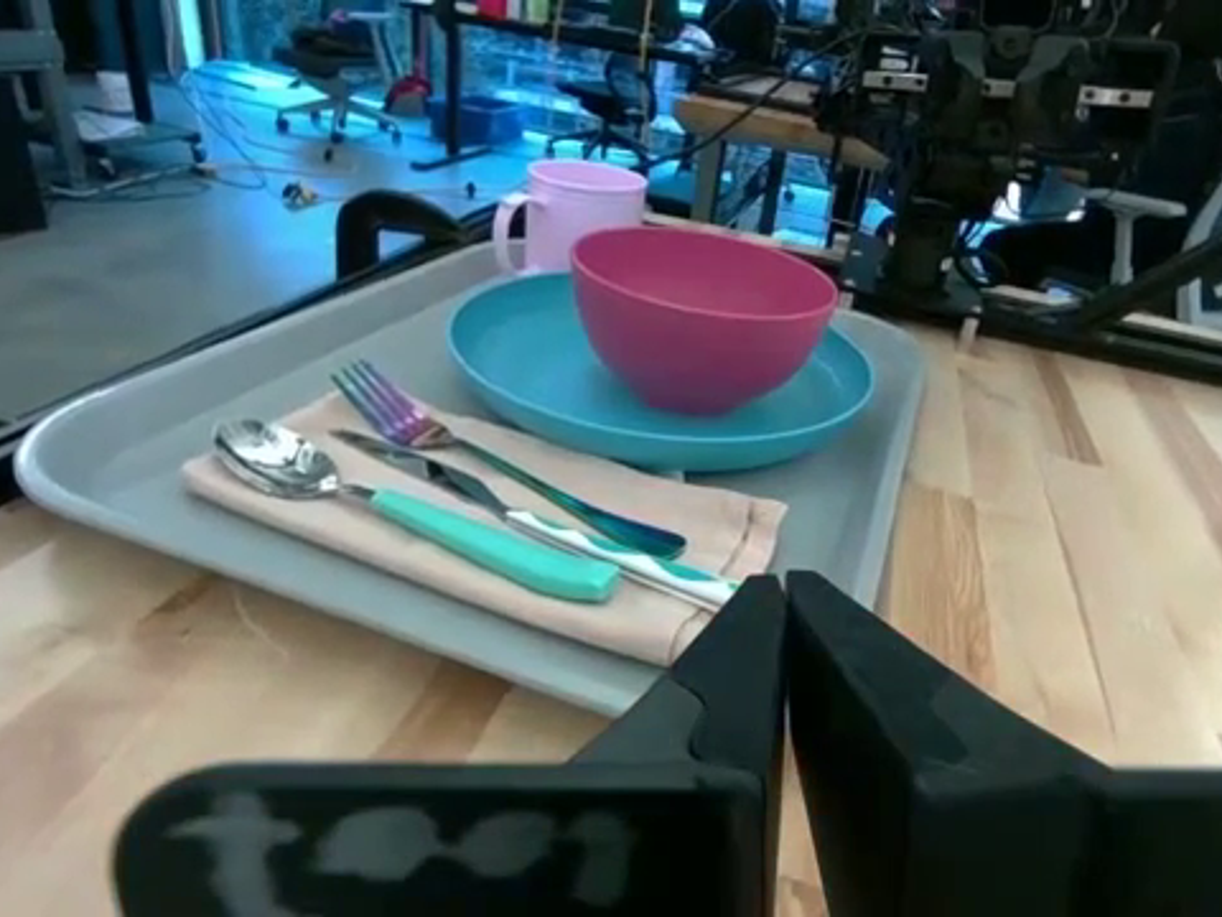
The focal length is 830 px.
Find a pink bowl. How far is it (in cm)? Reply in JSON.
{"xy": [742, 294], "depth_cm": 51.2}
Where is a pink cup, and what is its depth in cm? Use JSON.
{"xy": [584, 199], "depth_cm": 60.5}
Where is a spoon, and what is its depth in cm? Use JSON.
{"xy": [271, 459], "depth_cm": 35.7}
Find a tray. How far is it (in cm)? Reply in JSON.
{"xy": [103, 454], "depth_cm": 34.8}
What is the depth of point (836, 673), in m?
0.08
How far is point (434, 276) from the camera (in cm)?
57.9
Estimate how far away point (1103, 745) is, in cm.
31.1
